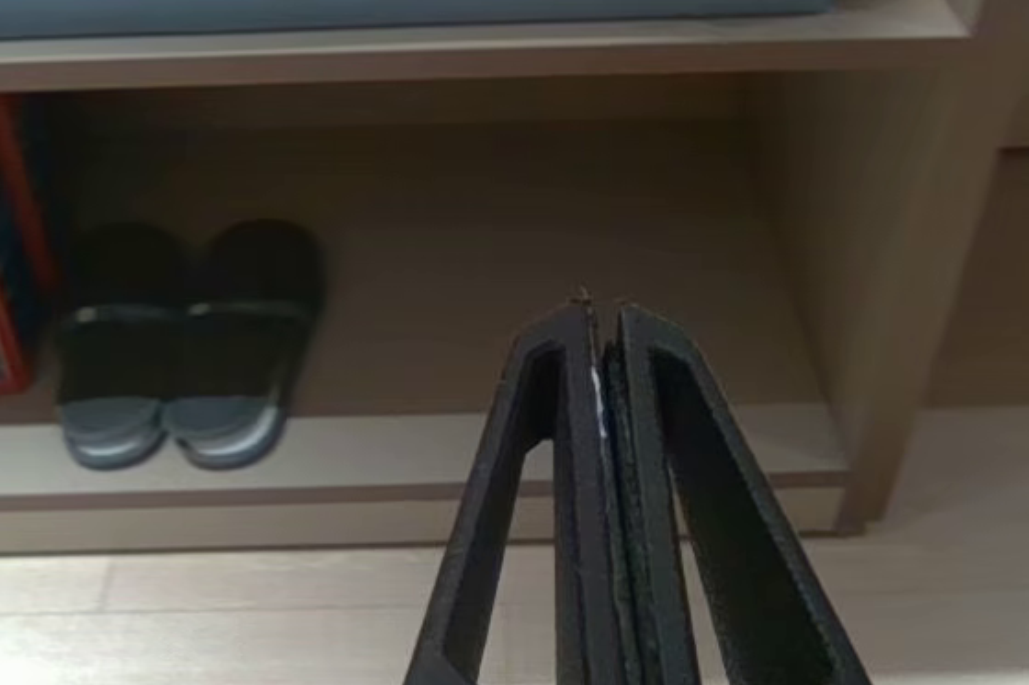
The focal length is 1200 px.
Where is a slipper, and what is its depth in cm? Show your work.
Position in the image: (243, 331)
Opposite edges: (185, 329), (302, 359)
Apparent size = sqrt((302 - 185)**2 + (359 - 329)**2) = 121 px
Real size ~ 9.8 cm
Depth = focal length * real size / apparent size = 1200 * 9.8 / 121 = 97.2 cm
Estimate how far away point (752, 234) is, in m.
1.108
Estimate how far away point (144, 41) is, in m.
0.665
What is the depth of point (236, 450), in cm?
90.0
